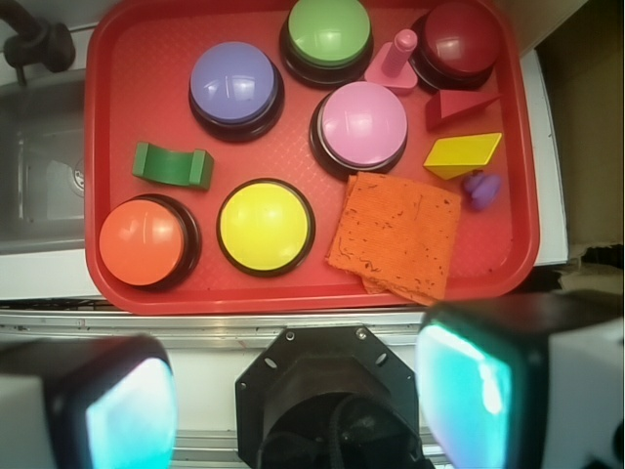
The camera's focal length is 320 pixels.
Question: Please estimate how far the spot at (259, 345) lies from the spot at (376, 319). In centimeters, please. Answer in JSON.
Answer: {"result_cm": 12.3}

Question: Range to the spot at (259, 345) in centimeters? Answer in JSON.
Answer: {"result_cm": 33.1}

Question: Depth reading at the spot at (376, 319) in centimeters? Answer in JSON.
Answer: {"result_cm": 32.4}

